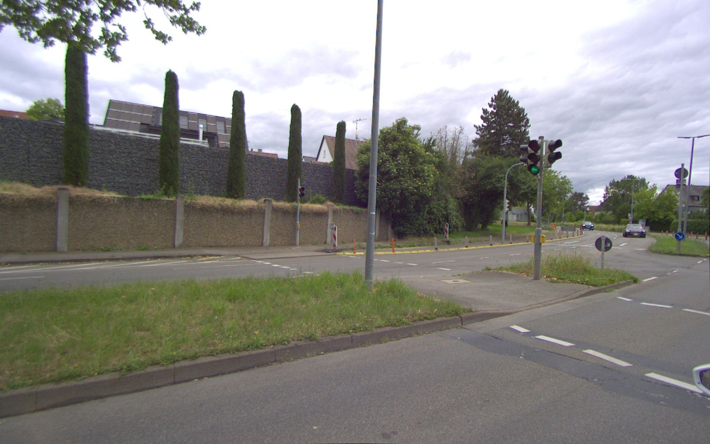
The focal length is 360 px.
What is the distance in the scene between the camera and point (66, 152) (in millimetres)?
15031

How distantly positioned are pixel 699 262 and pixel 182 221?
21.6 metres

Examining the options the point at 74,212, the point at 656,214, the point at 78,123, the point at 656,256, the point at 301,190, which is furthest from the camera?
the point at 656,214

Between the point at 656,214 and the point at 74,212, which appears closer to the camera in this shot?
the point at 74,212

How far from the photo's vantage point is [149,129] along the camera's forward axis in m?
38.4

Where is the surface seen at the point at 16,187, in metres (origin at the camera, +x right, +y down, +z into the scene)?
(-12.25, -1.28, 13.06)

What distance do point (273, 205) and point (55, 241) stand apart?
8.79 metres

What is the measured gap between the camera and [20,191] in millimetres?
12985

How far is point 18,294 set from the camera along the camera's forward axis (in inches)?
219

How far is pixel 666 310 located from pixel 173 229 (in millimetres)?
16653

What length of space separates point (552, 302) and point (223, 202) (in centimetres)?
1445

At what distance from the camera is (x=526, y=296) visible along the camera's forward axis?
7424 millimetres

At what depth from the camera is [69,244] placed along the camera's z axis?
13965mm

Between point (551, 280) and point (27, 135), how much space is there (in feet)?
66.5

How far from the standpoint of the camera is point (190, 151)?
19341mm

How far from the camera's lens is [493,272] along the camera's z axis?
9927 millimetres

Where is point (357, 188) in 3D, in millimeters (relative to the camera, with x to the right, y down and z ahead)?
(-52, -2336, 24655)

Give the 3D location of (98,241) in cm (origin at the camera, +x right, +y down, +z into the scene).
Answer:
(-1030, 65, 1447)

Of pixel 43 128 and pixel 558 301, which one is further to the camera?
pixel 43 128

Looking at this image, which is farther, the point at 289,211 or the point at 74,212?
the point at 289,211

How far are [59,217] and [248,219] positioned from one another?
23.7ft

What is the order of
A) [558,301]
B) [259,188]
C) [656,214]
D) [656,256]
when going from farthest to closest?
[656,214] > [259,188] > [656,256] > [558,301]

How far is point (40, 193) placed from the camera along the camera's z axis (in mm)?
13317
